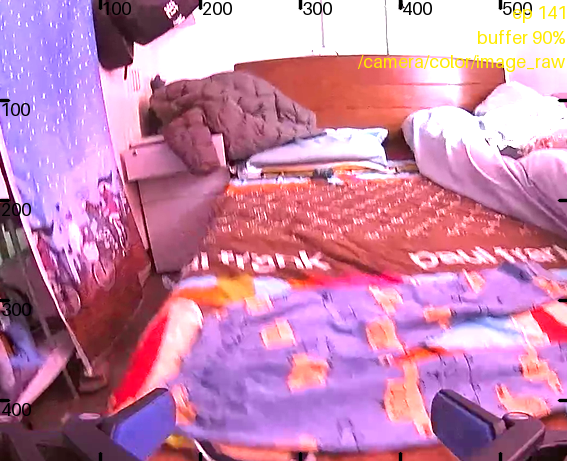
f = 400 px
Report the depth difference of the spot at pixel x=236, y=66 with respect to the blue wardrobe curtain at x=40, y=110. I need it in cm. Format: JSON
{"answer_cm": 111.0}
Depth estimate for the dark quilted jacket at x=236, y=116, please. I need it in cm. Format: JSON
{"answer_cm": 162.2}
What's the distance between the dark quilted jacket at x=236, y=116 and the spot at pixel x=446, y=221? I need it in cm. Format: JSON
{"answer_cm": 99.3}
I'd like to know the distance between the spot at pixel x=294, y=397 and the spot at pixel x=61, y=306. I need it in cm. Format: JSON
{"answer_cm": 81.8}
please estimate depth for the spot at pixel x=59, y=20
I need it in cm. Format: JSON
{"answer_cm": 97.7}
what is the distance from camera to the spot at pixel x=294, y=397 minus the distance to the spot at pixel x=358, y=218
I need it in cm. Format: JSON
{"answer_cm": -68.9}
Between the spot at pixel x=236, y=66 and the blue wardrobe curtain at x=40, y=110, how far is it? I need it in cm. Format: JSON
{"answer_cm": 129.6}
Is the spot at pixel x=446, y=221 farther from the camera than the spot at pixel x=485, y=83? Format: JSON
{"answer": false}
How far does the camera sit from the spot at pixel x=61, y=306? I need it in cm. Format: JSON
{"answer_cm": 93.1}
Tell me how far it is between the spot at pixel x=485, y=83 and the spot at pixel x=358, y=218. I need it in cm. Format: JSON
{"answer_cm": 154.1}
